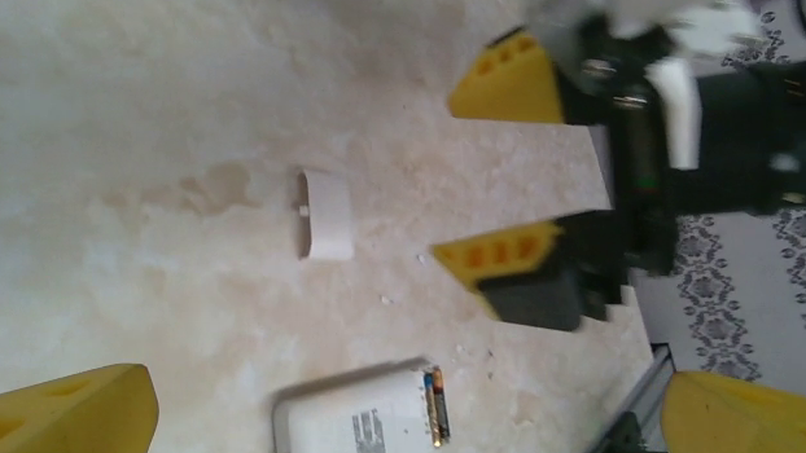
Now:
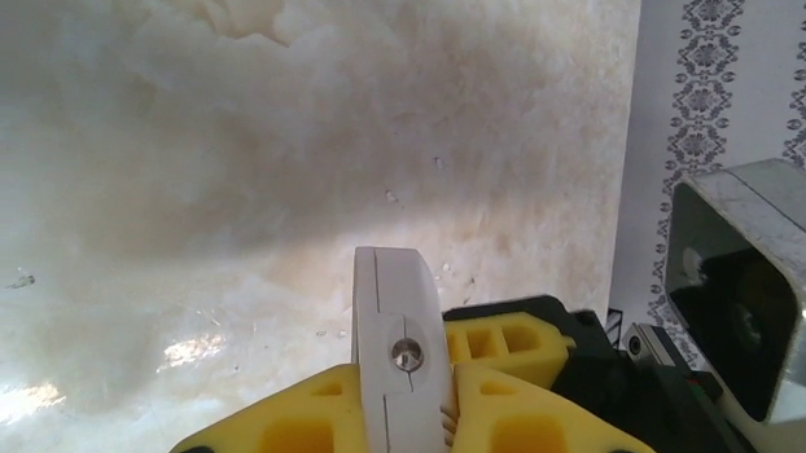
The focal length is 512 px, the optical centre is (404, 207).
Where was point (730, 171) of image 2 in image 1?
moved
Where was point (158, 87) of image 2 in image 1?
[166, 269]
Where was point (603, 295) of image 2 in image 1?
[639, 333]
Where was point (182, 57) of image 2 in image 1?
[179, 241]
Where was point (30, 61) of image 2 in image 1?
[69, 279]
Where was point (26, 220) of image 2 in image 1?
hidden
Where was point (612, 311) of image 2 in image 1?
[656, 345]
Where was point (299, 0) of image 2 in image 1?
[261, 169]
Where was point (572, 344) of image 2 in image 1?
moved
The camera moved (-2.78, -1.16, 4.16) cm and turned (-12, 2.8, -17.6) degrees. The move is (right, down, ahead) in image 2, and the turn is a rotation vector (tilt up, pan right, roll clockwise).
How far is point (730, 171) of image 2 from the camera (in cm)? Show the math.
Match in image 1: it moved, so can't triangulate
Depth by eye ≈ 11.2 cm
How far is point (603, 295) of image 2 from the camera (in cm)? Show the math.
Match in image 1: (639, 333)
Lens distortion: small
With the camera's turn undone = (639, 333) rotated by (12, -2.8, 17.6) degrees = (571, 281)
Parallax in x = 571 - 603 = -32 px
Pixels from centre = 571 - 404 = 167 px
Depth = (focal length × move right - pixels from centre × move ahead) / parallax = (512 × (-2.78) - 167 × 4.16) / (-32) = (-1423.36 - 694.72) / (-32) = -2118.08 / (-32) = 66.2 cm
